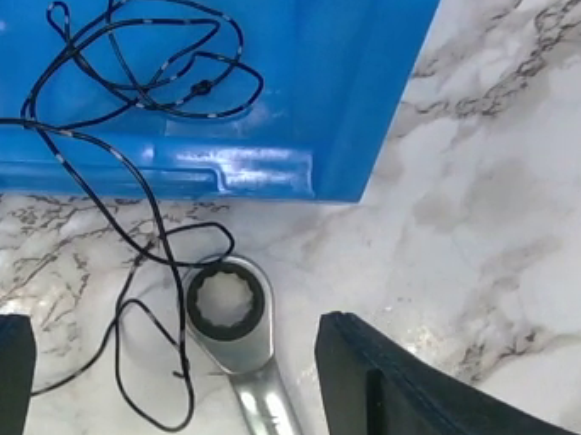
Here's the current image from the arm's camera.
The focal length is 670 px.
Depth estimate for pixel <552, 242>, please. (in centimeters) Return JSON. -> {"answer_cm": 24.7}
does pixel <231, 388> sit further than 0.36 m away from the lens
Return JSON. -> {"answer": false}
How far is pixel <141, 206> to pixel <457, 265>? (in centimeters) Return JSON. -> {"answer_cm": 11.2}
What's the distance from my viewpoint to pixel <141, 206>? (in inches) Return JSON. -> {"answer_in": 9.0}
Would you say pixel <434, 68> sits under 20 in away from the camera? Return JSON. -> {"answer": true}
